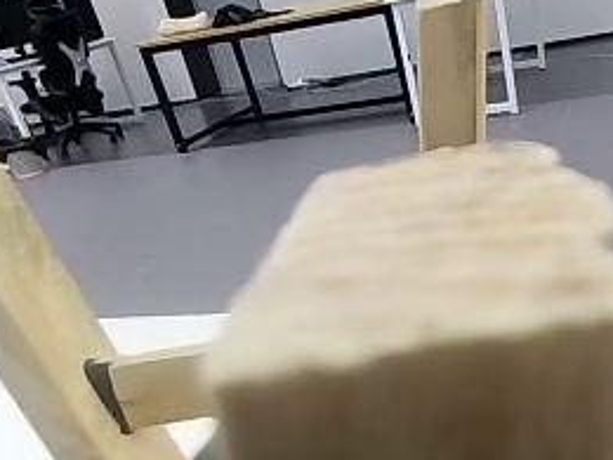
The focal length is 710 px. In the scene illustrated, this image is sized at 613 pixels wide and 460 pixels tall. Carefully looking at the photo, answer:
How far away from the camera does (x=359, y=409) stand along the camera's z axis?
5.0 centimetres

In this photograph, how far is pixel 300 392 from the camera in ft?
0.167

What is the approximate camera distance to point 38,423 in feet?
0.756

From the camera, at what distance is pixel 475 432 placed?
0.161 feet

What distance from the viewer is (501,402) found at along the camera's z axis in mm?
48

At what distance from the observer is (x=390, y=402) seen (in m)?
0.049

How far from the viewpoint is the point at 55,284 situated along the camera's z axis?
0.236m

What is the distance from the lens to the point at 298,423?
0.170 ft
